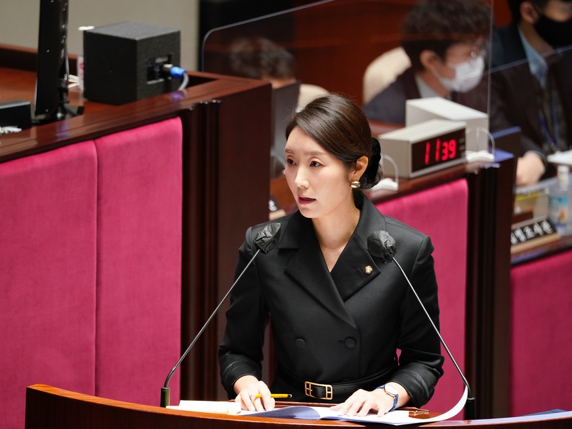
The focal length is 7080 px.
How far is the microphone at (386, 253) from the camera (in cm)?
1383.3
